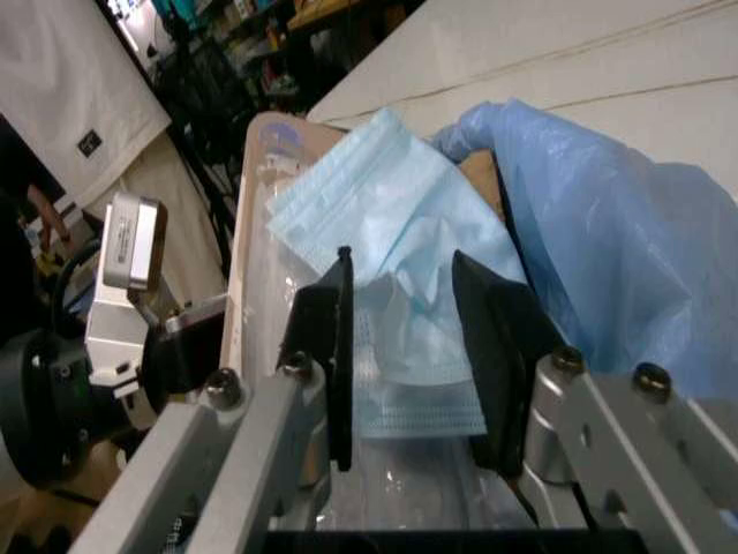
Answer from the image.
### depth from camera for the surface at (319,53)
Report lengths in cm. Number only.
199.9

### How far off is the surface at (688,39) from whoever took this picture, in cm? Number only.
26.2

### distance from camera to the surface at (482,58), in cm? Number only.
41.5

